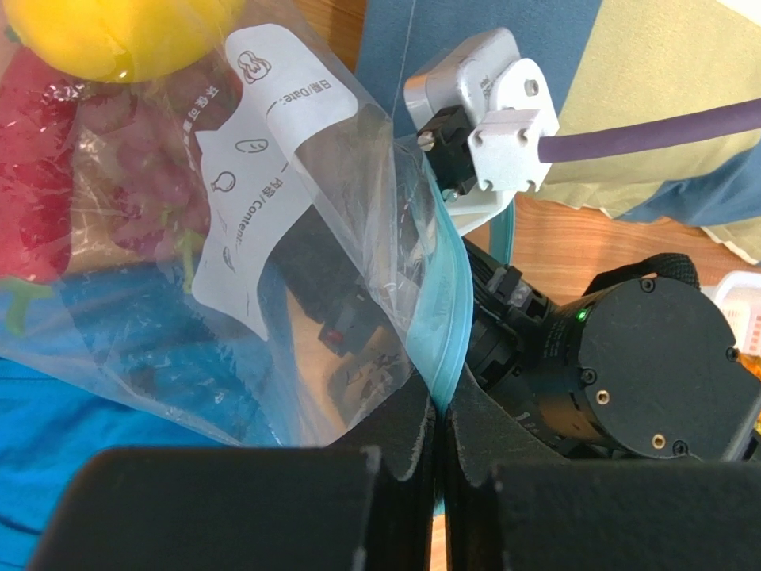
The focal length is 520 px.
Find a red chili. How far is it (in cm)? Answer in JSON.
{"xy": [22, 178], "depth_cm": 21.4}
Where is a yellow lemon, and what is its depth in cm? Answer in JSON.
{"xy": [120, 30], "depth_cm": 20.1}
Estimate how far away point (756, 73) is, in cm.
30.8
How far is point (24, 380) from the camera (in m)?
0.237
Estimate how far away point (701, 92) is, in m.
0.295
